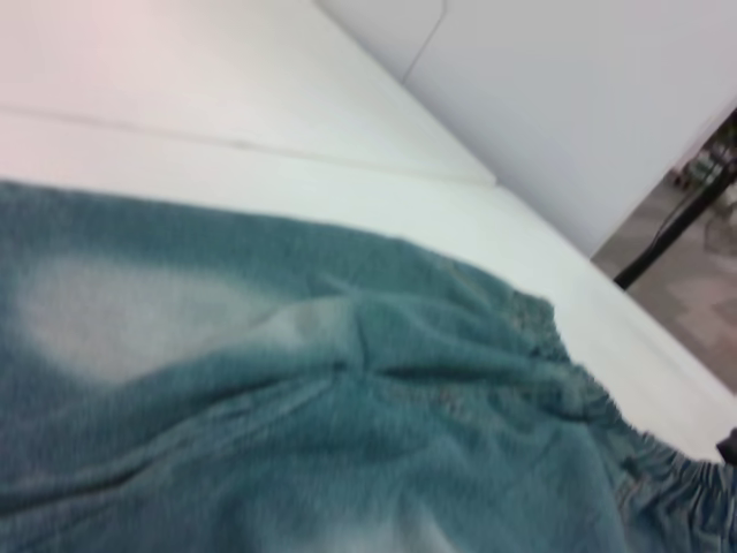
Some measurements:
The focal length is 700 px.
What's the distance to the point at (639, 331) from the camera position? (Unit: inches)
29.2 in
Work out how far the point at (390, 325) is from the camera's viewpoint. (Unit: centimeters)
39.6 cm
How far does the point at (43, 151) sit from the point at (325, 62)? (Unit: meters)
0.563 m
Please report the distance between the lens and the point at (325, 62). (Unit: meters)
0.910 m
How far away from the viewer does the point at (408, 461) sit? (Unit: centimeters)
34.2 cm
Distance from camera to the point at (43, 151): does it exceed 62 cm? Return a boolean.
false
